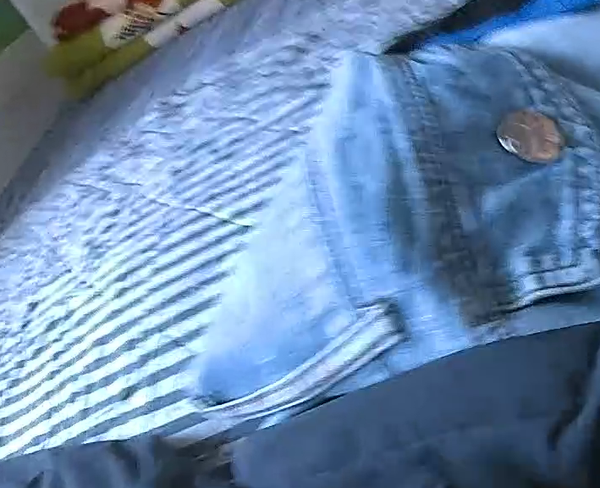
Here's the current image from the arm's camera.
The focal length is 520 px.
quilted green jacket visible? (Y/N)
N
